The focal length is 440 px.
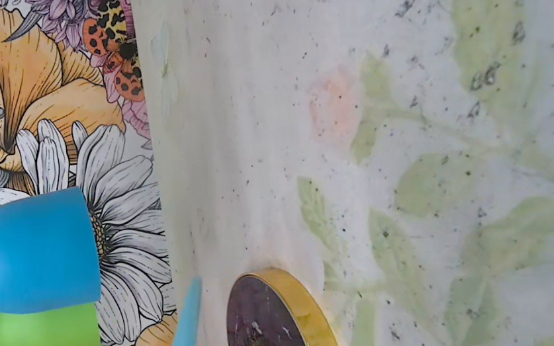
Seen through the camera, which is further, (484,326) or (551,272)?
(484,326)

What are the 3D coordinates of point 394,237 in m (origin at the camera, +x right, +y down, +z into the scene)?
(0.057, 0.033, 0.257)

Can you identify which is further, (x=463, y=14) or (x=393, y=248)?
(x=393, y=248)

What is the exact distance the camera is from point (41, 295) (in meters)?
0.265

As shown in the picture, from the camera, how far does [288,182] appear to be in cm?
34.1

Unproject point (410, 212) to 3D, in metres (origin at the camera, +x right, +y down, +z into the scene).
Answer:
(0.062, 0.020, 0.246)

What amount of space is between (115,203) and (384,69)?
515mm

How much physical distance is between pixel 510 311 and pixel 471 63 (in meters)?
0.095

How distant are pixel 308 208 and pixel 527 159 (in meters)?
0.143

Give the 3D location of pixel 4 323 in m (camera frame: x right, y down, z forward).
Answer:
(-0.223, 0.115, 0.316)

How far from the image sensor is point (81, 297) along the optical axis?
28.3cm

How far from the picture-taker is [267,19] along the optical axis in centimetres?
34.5

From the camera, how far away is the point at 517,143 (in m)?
0.201

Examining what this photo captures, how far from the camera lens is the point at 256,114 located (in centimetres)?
37.0

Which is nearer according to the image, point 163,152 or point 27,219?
point 27,219

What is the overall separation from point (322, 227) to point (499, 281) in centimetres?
11.7

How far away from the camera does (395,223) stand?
25.5 cm

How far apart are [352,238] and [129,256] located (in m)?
0.474

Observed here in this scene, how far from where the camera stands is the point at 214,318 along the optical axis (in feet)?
1.658

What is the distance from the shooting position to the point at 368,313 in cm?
27.7

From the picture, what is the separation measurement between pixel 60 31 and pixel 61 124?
129mm

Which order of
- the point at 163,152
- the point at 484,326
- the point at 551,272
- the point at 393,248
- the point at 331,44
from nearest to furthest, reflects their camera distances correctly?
the point at 551,272
the point at 484,326
the point at 393,248
the point at 331,44
the point at 163,152

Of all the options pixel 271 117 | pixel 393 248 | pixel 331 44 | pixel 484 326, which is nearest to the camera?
pixel 484 326
